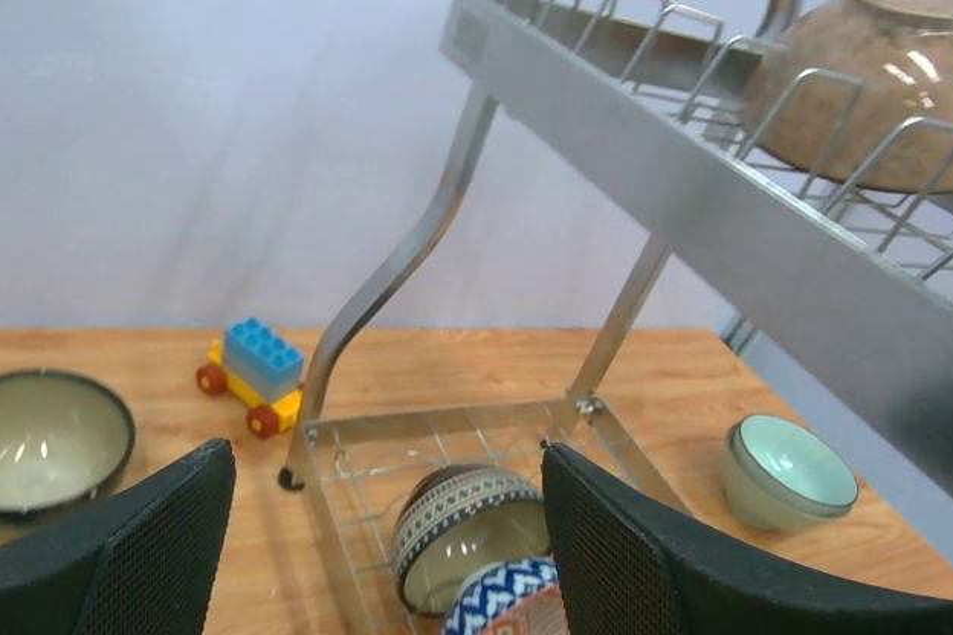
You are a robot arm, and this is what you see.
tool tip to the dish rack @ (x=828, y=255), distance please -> 0.116 m.
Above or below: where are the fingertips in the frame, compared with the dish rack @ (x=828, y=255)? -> Below.
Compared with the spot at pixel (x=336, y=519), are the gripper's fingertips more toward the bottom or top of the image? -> Top.
